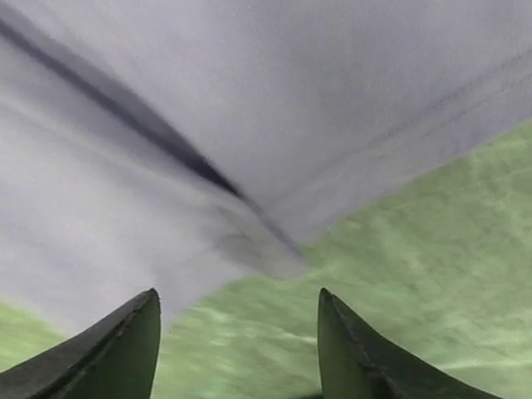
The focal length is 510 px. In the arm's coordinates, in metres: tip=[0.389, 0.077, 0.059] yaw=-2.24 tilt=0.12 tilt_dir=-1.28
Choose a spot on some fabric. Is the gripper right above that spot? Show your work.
Fabric: pixel (328, 67)
Going straight down, the gripper lands at: (232, 213)
Offset right in the picture ≈ 0.029 m
Offset up in the picture ≈ 0.054 m
Picture right, in the arm's axes = (cos(yaw), sin(yaw)) = (cos(-2.24), sin(-2.24)) = (-0.620, -0.784)
Picture up, in the arm's axes = (-sin(yaw), cos(yaw)) = (0.784, -0.620)
Move = offset right * picture right + offset up * picture up = 0.029 * (-0.620, -0.784) + 0.054 * (0.784, -0.620) = (0.024, -0.056) m
Target = tip + move = (0.389, 0.077) + (0.024, -0.056) = (0.413, 0.021) m
Length of the move = sqrt(0.024^2 + (-0.056)^2) = 0.061 m
Lined up (within 0.02 m)? 0.061 >= 0.02, so no
